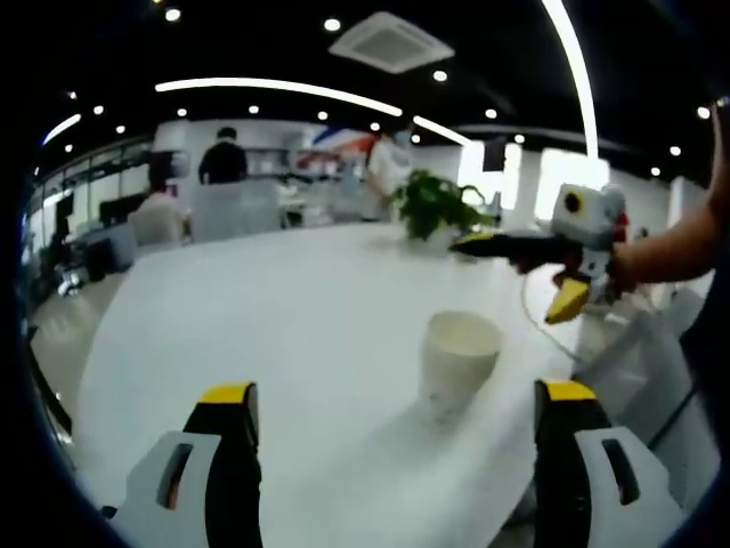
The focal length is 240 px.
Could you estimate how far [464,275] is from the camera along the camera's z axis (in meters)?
0.693

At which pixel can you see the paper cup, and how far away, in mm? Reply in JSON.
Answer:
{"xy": [457, 360], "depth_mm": 181}

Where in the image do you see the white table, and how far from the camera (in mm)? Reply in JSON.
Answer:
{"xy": [285, 308], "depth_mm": 425}

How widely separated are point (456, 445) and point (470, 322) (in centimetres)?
13.1

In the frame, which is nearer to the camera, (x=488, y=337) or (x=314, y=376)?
(x=488, y=337)

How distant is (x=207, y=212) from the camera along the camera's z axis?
82.1 cm

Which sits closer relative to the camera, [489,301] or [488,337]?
[488,337]

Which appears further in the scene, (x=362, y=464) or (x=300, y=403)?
(x=300, y=403)

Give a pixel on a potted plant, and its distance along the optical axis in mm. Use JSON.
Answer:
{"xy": [432, 203], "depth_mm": 751}

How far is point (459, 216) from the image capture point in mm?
796

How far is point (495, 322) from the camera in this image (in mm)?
448

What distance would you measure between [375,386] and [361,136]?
20.592 feet

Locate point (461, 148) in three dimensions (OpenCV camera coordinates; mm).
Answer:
(1848, -3352, 5378)

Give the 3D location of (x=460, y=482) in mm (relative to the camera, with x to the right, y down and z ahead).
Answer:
(65, 185, 158)

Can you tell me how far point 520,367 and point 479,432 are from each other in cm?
15.0

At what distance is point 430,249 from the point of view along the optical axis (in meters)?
0.887

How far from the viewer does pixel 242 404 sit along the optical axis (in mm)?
78

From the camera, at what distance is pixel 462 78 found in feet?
8.198

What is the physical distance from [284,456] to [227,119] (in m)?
5.520

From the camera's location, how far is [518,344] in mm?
377
